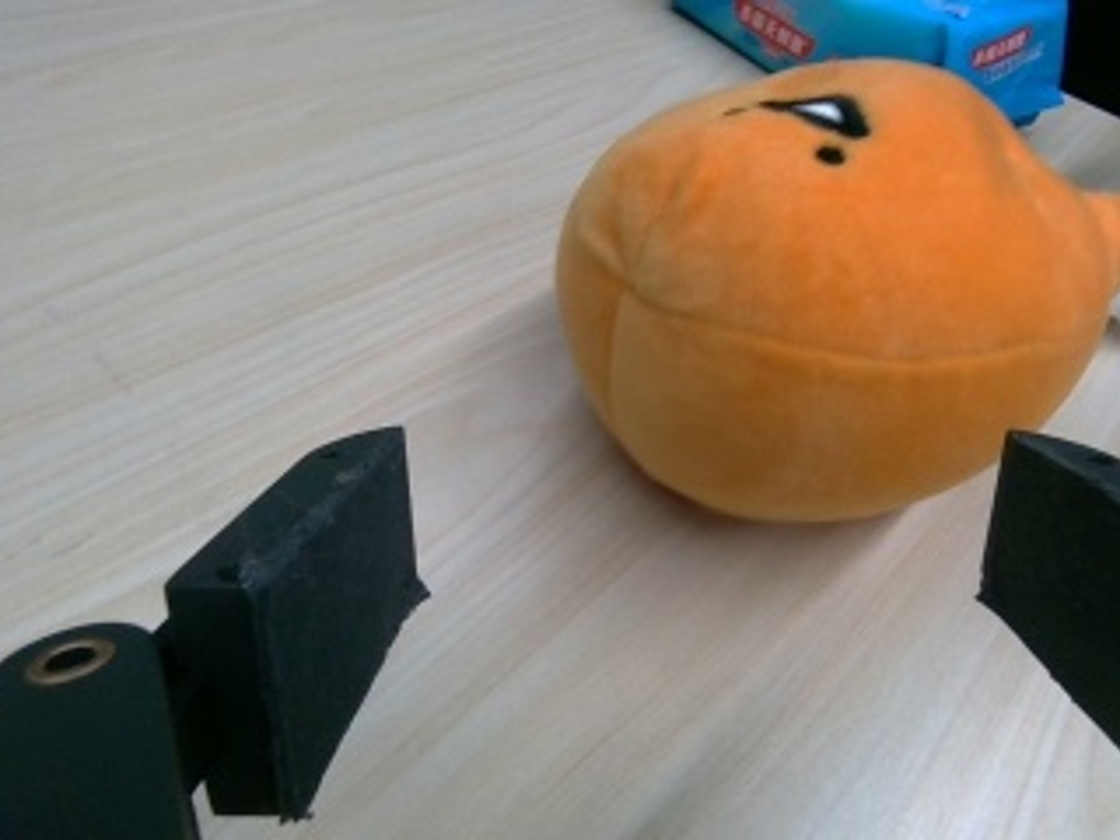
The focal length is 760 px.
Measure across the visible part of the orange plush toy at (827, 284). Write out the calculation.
Physical size ≈ 10.9 cm
Opposite edges: (680, 488), (970, 89)
Size in pixels = sqrt((970 - 680)^2 + (488 - 89)^2) = 493 px
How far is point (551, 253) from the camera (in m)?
0.280
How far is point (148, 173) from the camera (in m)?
0.272
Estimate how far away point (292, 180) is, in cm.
28.3
